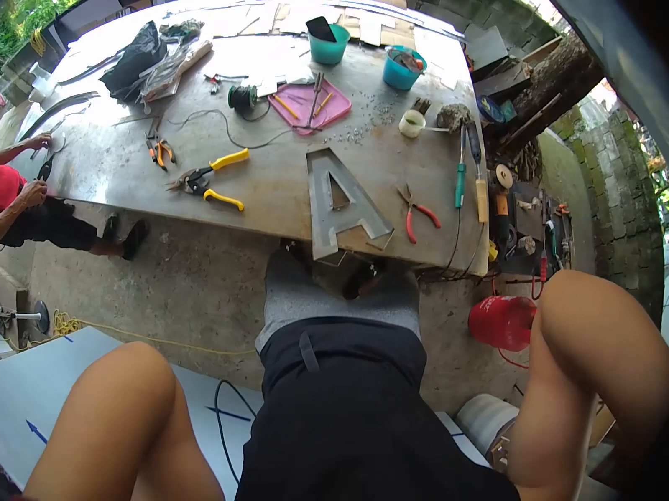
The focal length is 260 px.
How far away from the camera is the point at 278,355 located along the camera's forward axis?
20.09 inches

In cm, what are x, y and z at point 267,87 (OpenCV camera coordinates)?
(-18.5, -48.1, 62.5)

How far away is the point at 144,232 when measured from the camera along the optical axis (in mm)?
1207

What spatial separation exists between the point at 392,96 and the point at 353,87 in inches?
4.95

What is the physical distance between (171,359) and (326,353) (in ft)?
4.102

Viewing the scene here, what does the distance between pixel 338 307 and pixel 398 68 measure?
0.693 metres

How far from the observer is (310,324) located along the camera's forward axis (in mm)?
548

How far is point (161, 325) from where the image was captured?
1.180 metres

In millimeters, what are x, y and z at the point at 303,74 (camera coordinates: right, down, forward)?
(-81, -540, 646)

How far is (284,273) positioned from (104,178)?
0.681 m

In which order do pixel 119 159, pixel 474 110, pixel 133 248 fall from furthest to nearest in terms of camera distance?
pixel 133 248
pixel 474 110
pixel 119 159

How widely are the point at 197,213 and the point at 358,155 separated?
0.443 metres

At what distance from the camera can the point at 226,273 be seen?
50.09 inches

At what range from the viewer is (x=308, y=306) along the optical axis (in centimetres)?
61.6

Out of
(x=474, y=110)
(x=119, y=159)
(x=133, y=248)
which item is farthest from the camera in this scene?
(x=133, y=248)

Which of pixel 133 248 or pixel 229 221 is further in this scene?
pixel 133 248

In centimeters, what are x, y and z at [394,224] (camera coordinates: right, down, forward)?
(15.1, -6.4, 62.9)

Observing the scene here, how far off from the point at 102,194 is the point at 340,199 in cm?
73.0

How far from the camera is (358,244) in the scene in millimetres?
607

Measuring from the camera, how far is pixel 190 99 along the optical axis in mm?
605

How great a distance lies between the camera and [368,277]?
4.218 feet

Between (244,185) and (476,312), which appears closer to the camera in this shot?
(244,185)

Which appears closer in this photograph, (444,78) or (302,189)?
(302,189)
